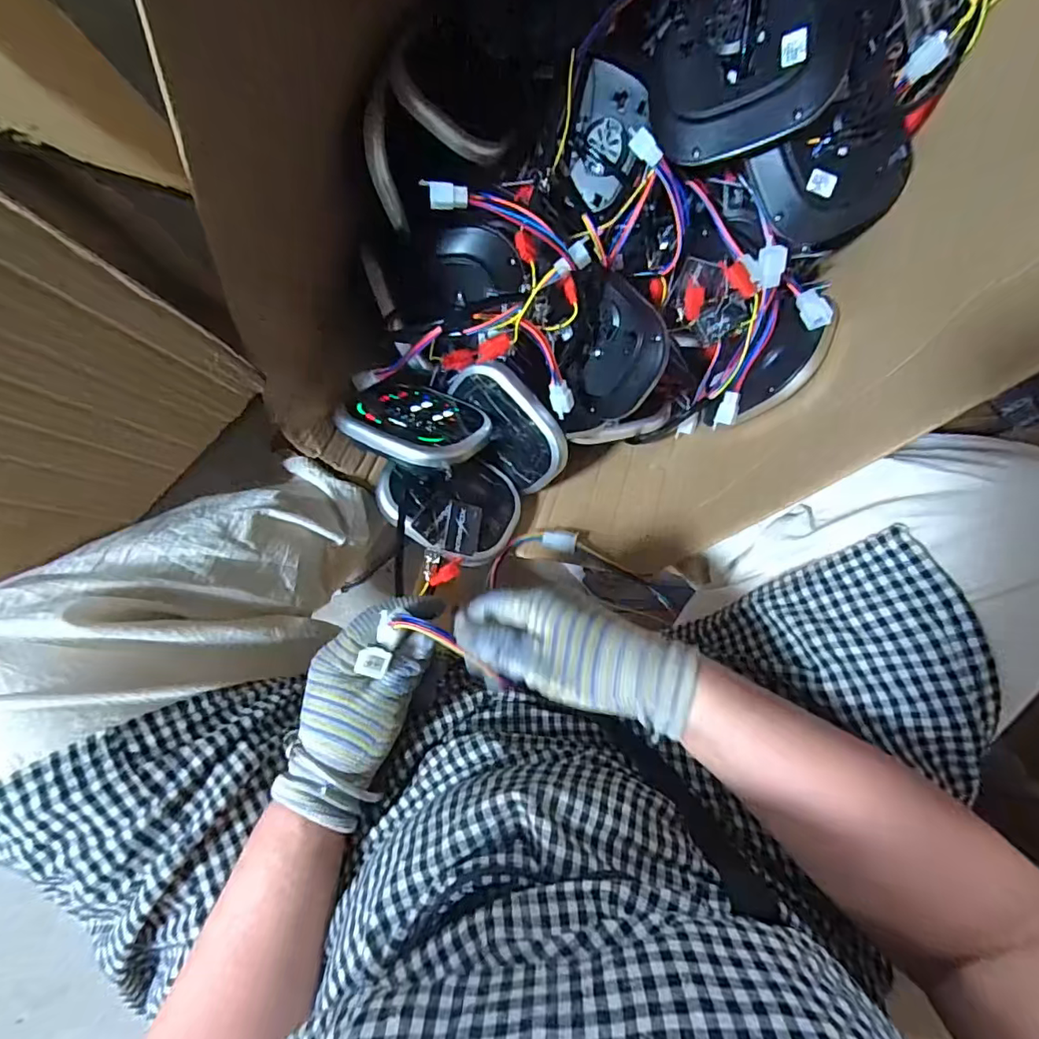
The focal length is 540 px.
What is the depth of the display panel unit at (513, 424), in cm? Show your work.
Edges: (471, 364), (555, 479)
Actual size ≈ 14.9 cm
Size in pixels = √((555 - 471)² + (479 - 364)²) = 142 px
Distance = focal length × actual size / size in pixels = 540 × 14.9 / 142 = 56.7 cm
